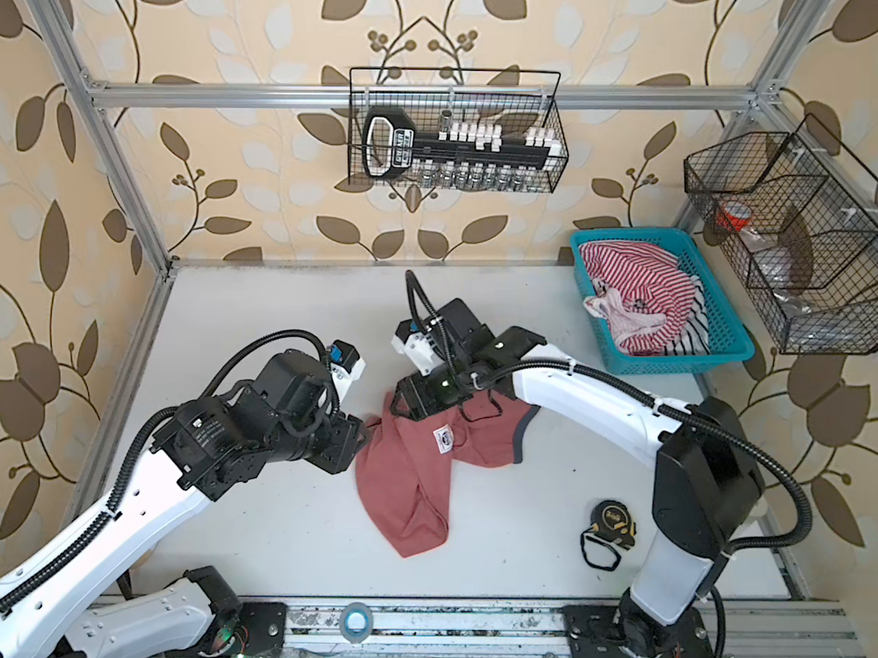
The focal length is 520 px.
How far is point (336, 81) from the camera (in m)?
0.932
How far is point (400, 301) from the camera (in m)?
0.760
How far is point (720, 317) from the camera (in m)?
1.022
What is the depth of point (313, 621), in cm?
77.0
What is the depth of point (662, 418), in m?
0.496
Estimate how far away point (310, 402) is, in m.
0.531
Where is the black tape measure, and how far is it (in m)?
(596, 536), 0.835 m
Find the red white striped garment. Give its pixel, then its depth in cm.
(650, 281), 106.5 cm
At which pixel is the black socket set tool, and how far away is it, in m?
(457, 155), 0.863 m
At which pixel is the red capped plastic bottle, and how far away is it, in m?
(784, 269), 0.803 m
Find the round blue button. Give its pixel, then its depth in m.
(356, 621), 0.765 m
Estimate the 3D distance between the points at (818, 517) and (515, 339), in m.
0.627
